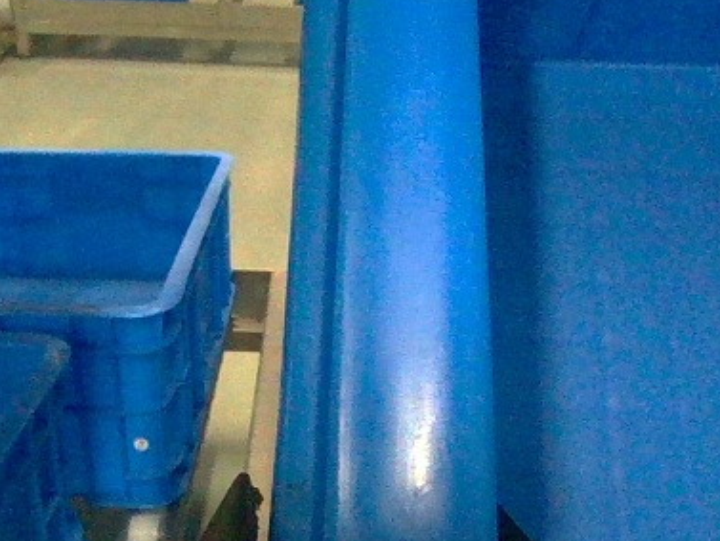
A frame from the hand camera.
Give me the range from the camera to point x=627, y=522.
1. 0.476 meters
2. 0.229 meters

2. 0.229 meters

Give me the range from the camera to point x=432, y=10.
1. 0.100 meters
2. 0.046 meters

1. 0.100 meters

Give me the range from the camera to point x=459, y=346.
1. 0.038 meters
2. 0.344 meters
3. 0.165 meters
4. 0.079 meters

4. 0.079 meters

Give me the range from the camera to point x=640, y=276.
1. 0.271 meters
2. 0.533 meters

1. 0.271 meters

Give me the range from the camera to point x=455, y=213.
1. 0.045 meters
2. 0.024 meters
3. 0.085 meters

3. 0.085 meters

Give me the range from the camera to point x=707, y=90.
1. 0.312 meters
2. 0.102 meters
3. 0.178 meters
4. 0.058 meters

1. 0.312 meters

